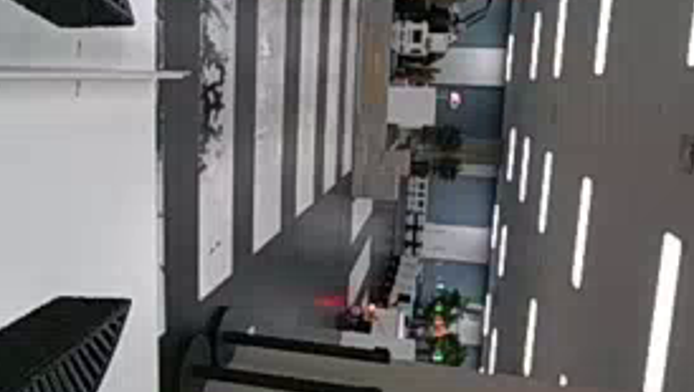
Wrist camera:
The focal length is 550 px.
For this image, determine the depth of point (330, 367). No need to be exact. 10 feet.
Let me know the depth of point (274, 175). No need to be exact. 12 feet.
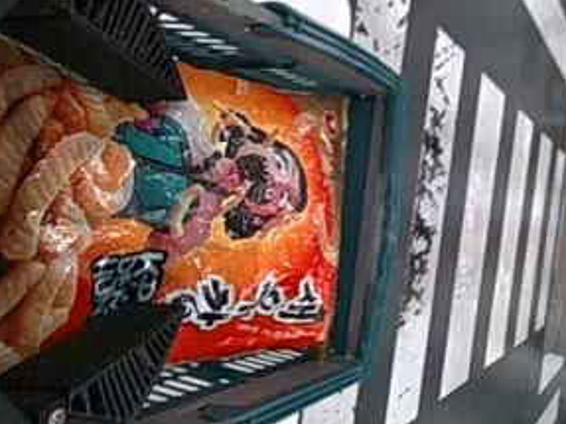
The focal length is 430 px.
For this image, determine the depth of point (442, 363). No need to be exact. 9 feet.
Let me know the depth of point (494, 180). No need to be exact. 10 feet.
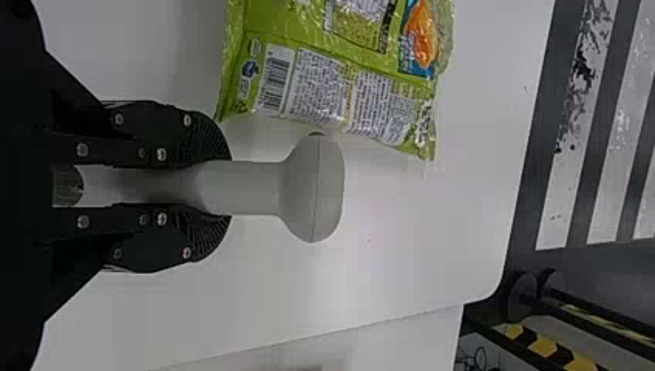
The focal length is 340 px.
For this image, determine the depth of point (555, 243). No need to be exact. 7 feet.
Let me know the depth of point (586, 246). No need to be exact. 8 feet.
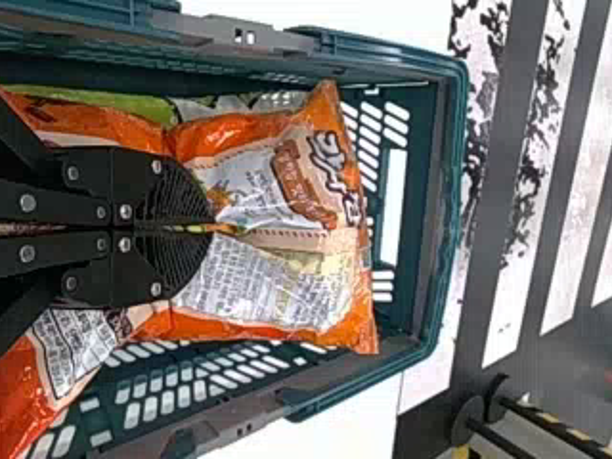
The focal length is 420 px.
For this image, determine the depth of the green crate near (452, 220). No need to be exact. 1 foot.
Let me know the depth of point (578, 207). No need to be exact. 9 feet.
